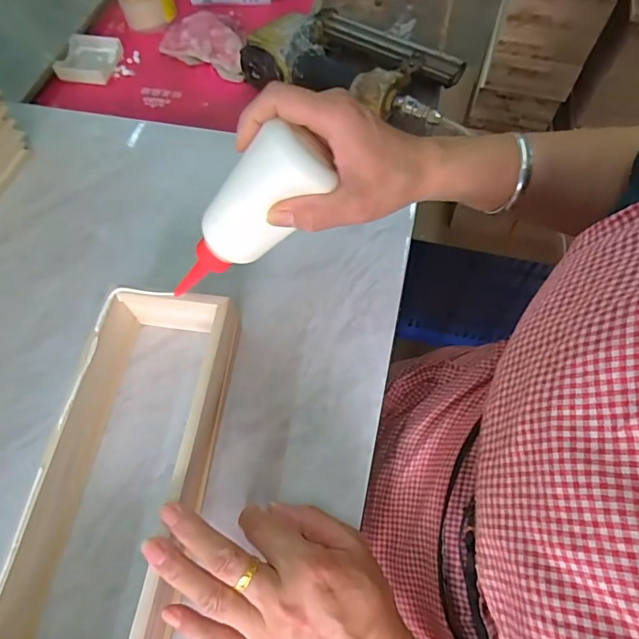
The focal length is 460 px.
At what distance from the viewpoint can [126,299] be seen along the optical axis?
381 millimetres

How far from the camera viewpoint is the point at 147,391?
1.297 ft

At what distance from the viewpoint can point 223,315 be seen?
0.365 m

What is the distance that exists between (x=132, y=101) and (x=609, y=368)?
64.7 cm

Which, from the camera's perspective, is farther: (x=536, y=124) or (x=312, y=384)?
(x=536, y=124)

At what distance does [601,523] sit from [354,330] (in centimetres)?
27.7

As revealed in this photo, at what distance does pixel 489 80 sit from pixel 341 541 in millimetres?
565

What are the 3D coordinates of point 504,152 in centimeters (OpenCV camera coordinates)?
(13.0, -11.8, 32.3)

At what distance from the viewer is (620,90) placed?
1.780ft

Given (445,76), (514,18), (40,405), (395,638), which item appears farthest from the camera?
(445,76)

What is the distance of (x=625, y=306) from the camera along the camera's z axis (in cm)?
17.3

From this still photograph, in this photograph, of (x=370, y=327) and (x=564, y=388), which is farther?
(x=370, y=327)

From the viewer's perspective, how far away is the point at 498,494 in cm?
19.8

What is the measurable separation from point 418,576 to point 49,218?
493 millimetres

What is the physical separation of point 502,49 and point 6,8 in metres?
0.700

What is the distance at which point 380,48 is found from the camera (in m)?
0.585

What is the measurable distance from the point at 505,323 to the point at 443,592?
30.56 inches

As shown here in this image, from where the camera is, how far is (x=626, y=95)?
547 mm

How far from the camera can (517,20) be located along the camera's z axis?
51.0 centimetres

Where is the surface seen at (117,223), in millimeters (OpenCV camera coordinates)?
(-210, -99, 475)

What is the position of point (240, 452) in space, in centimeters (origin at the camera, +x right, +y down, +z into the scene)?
(-6.4, 10.8, 37.2)

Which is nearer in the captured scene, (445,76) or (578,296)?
(578,296)

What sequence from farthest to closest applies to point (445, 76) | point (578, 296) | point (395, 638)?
point (445, 76)
point (395, 638)
point (578, 296)
